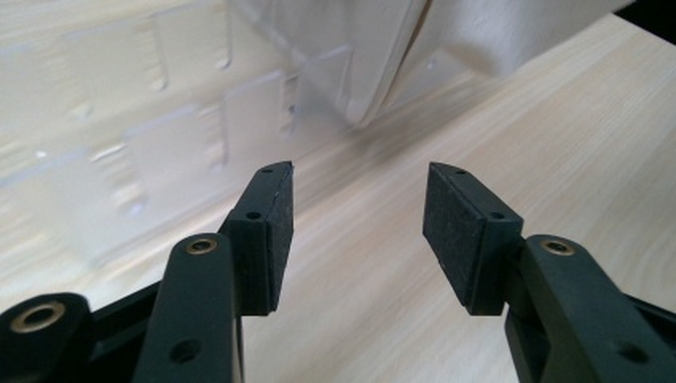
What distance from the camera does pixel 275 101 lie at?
0.156m

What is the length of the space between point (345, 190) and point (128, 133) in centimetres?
11.3

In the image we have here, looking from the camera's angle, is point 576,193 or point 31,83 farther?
point 576,193

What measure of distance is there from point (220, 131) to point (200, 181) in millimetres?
29

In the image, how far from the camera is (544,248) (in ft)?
0.238

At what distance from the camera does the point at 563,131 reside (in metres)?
0.255

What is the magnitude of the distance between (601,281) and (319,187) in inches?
5.91

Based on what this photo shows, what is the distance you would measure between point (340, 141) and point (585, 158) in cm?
17.5

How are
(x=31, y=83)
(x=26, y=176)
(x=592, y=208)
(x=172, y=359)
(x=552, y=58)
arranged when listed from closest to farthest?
(x=172, y=359) → (x=26, y=176) → (x=31, y=83) → (x=592, y=208) → (x=552, y=58)

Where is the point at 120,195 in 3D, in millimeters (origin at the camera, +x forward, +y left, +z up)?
(136, 86, -1)

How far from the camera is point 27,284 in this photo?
151 mm

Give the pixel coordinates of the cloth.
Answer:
(509, 31)

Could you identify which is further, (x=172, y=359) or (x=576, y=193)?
(x=576, y=193)

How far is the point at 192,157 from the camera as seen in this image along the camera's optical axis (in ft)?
0.482

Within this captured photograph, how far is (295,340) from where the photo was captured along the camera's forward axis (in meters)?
0.152

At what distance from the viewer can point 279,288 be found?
0.297ft

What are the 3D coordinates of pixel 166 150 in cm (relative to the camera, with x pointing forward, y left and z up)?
(13.5, 6.7, 1.6)

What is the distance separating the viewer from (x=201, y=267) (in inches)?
2.65
